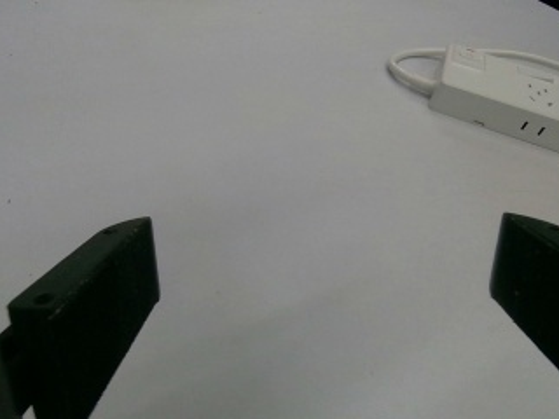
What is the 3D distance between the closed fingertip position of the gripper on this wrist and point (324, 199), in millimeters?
105

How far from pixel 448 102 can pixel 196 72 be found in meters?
0.20

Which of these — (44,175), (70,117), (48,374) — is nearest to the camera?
(48,374)

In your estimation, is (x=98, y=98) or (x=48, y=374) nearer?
(x=48, y=374)

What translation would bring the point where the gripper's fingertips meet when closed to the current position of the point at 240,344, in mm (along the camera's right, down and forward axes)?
(-27, 47, 41)

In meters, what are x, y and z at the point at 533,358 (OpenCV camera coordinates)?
(0.114, 0.067, 0.166)

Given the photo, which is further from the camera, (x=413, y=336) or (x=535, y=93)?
(x=535, y=93)

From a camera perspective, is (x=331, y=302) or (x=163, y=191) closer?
(x=331, y=302)

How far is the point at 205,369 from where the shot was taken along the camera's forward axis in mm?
146

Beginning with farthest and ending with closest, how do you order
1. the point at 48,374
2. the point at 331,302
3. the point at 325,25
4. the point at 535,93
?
the point at 325,25 → the point at 535,93 → the point at 331,302 → the point at 48,374

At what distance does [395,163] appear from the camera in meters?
0.25

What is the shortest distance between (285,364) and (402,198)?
0.409 ft

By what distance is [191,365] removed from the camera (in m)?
0.15

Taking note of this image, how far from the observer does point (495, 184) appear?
0.816 feet

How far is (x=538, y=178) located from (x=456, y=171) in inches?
2.46

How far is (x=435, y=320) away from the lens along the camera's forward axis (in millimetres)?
173

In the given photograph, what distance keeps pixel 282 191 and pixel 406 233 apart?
7.3 cm

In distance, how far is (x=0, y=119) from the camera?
22.5 centimetres

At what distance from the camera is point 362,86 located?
314mm

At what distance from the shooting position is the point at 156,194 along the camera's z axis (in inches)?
7.96

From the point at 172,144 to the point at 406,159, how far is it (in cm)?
15.2

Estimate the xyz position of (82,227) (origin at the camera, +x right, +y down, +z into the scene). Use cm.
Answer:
(-9.4, 0.9, 18.2)

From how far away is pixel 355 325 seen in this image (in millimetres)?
166

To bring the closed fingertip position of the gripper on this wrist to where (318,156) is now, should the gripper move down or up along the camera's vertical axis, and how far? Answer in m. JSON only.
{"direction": "up", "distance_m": 0.042}

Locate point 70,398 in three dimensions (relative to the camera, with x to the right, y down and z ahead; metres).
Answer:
(-0.035, 0.032, 0.064)

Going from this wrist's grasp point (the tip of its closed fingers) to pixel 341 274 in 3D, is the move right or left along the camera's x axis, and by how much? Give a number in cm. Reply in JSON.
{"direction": "right", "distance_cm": 1.9}

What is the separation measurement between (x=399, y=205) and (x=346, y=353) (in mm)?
100
